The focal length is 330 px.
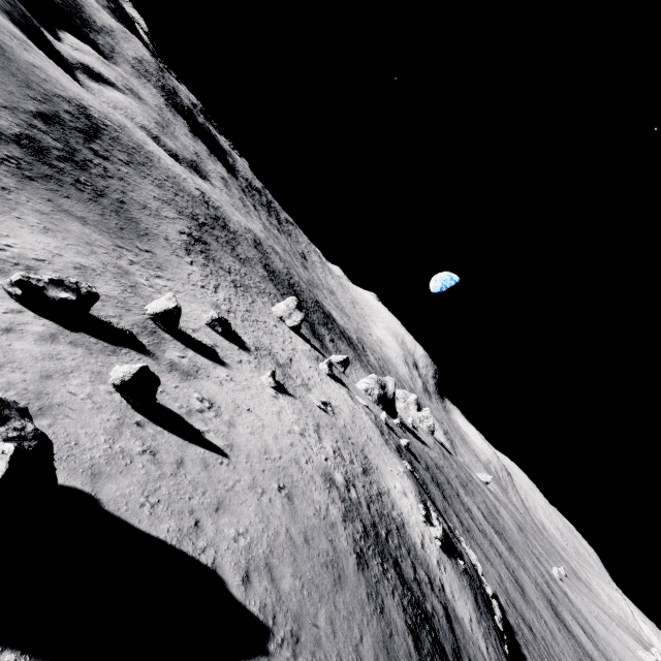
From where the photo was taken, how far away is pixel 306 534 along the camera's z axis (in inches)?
521

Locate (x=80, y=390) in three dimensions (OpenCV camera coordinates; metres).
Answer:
(-8.31, 2.01, 10.97)

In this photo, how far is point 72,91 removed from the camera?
49.0m

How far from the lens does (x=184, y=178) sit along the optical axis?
7288cm

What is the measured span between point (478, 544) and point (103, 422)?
60397 mm

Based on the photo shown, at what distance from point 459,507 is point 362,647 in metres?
58.9

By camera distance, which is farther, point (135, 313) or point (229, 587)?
point (135, 313)

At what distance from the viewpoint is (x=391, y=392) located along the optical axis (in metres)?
73.9

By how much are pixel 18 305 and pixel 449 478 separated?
270ft

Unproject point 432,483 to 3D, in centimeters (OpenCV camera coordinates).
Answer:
(1636, 2467, 5316)

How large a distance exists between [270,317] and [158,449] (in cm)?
4399

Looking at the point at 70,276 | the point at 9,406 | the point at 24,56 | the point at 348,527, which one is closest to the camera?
the point at 9,406

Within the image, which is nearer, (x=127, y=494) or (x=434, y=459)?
(x=127, y=494)

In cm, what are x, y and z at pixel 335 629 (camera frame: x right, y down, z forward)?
(15, 948, 1048)

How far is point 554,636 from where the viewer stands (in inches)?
1996

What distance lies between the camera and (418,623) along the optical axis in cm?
1553

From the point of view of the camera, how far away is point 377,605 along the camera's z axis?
1357 centimetres

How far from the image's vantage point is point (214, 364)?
77.3 ft

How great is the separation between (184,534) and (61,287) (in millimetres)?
12079

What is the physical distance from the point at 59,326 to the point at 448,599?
27.9 meters

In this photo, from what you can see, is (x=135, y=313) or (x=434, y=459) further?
(x=434, y=459)

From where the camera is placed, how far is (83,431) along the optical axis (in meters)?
9.48

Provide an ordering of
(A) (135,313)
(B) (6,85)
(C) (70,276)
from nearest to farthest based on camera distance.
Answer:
1. (C) (70,276)
2. (A) (135,313)
3. (B) (6,85)
